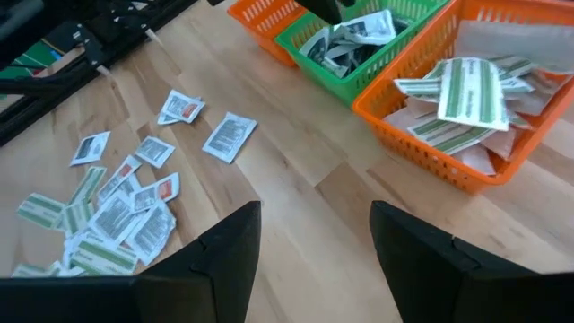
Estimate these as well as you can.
**Question:** Which vertical line of a 3x3 composition grid lies closer to the orange basket at (379, 101): left or right?
**Answer:** right

**Question:** If you stood in front of the camera looking at it, would the green-and-white strip at (40, 209) be on your right?
**Answer:** yes

**Question:** If the white printed packet at (154, 151) were pushed directly away from the green-and-white strip at (40, 209), would it move to the right or left in the image?
**Answer:** right

